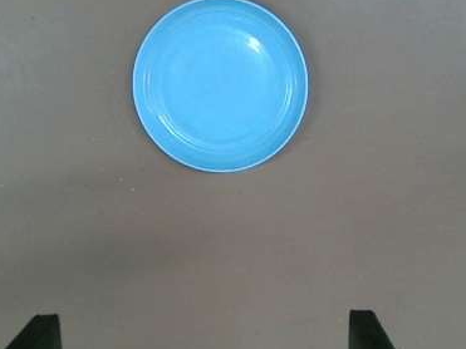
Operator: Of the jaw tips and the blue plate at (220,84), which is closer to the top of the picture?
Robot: the blue plate at (220,84)
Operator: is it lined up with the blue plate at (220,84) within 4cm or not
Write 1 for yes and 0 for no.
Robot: 0
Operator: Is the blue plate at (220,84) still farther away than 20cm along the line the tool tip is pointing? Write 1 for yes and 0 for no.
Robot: 1
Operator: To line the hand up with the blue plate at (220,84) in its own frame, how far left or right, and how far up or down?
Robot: 1.2cm to the left and 9.0cm up
